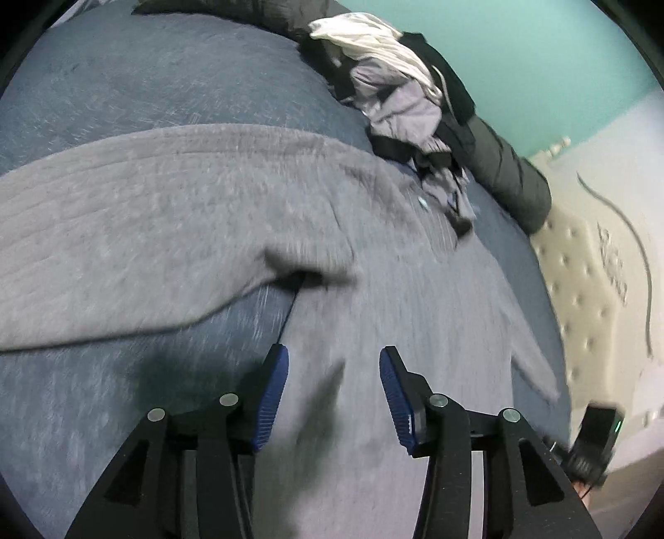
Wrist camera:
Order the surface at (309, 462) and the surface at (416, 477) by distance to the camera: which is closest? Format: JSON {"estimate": "surface at (309, 462)"}
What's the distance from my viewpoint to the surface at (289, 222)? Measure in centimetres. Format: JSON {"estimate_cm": 19.6}
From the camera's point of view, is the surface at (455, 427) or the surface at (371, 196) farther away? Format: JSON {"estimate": "surface at (371, 196)"}
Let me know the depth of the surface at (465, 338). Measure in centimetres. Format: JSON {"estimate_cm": 30.5}
